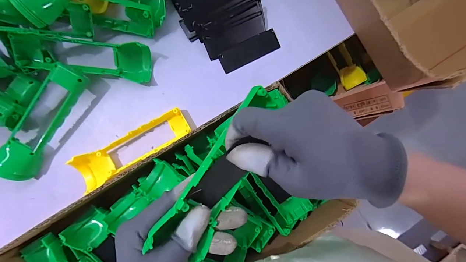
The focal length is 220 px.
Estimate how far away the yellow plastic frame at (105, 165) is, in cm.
31.1
